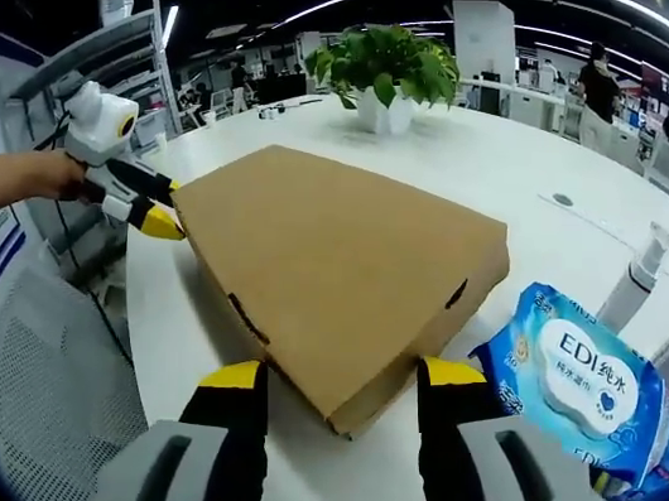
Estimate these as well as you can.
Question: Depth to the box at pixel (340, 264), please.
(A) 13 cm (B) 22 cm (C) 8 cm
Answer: A

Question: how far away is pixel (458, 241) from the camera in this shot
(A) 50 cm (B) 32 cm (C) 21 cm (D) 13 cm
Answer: D

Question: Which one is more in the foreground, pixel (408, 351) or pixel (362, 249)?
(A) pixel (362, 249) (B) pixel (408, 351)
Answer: B

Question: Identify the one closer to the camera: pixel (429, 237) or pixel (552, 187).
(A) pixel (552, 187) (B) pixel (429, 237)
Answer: B

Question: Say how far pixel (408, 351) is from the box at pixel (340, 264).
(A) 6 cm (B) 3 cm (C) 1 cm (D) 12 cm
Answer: A

